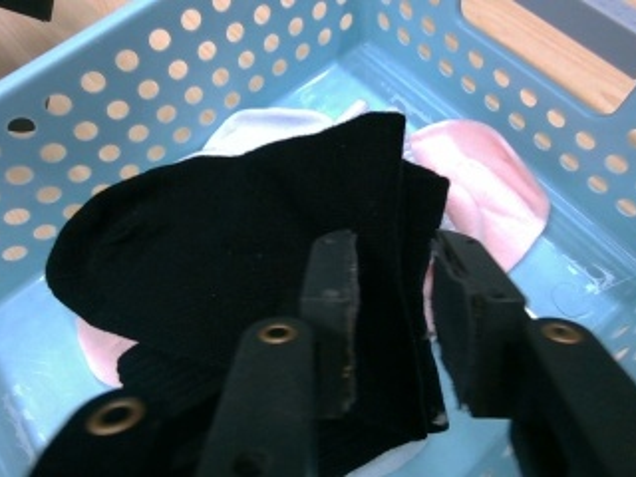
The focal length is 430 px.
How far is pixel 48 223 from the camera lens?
20.2 centimetres

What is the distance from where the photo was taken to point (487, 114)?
202mm

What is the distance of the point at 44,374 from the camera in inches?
7.91

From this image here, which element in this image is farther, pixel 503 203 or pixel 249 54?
pixel 249 54

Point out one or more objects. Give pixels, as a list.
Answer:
- black sock (233, 247)

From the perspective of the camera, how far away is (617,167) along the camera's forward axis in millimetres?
160

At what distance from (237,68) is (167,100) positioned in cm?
3.6

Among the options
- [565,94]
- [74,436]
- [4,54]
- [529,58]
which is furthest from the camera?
[4,54]

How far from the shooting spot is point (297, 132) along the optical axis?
217 millimetres

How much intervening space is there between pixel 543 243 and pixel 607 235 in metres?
0.027

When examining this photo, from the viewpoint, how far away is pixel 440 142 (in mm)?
200

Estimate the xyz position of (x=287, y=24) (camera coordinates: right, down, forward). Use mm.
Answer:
(-14, -102, 207)

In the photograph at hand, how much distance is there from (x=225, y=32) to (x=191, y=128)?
4.8 cm

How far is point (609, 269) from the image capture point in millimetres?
179

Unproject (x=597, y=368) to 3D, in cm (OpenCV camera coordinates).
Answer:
(3.9, 1.8, 5.7)

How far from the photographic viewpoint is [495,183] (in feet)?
0.614

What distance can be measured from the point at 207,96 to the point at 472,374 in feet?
0.589

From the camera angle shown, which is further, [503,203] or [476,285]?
[503,203]
